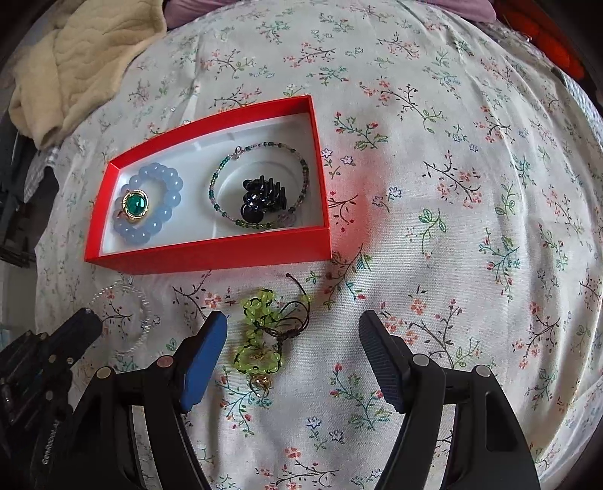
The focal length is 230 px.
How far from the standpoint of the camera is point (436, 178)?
14.7 cm

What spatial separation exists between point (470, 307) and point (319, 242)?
11.4 cm

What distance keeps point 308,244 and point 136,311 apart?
0.550ft

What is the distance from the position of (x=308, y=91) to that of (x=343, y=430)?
0.285 meters

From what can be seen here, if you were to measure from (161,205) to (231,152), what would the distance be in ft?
0.198

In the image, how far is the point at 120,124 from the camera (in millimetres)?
248

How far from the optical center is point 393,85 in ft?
0.552

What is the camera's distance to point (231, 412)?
133 millimetres

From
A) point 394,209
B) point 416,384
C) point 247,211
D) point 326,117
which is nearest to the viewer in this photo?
point 416,384

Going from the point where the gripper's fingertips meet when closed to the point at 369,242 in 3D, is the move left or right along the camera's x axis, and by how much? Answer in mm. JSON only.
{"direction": "right", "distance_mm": 46}

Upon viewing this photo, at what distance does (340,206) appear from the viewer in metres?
0.160

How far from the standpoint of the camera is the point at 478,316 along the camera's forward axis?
11.9 cm

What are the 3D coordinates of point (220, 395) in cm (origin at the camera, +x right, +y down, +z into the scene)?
(-5.3, 10.0, 13.7)

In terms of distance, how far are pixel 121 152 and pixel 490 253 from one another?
40.5 cm

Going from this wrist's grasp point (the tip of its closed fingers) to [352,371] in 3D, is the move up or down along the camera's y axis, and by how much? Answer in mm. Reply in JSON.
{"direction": "down", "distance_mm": 37}

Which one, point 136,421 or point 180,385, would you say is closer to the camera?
point 180,385

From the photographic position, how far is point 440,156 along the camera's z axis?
0.150m

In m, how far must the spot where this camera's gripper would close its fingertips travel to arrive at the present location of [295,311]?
0.017

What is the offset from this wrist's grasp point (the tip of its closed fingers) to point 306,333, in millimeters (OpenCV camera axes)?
(6, 13, 12)

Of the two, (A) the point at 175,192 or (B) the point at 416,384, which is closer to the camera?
(B) the point at 416,384

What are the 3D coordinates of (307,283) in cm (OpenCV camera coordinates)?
(0.8, 1.9, 15.0)

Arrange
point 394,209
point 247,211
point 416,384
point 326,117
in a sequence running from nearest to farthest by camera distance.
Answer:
point 416,384 < point 247,211 < point 394,209 < point 326,117

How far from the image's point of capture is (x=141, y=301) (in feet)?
0.557

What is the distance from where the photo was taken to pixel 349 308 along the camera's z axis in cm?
13.8

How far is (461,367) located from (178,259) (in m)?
0.200

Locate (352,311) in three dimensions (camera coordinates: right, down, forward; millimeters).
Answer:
(35, 35, 138)

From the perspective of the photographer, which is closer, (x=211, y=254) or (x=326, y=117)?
(x=211, y=254)
